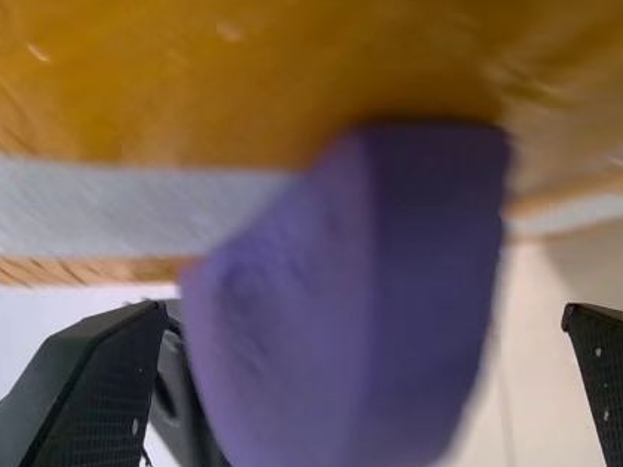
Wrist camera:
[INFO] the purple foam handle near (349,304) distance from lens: 6.8 cm.
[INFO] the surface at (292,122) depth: 6.4 cm.
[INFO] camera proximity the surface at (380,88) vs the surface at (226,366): The surface at (380,88).
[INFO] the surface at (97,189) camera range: 6.9 cm.
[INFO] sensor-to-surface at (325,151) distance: 6.8 cm.
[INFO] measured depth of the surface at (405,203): 6.3 cm.
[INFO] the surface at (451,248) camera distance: 6.7 cm.
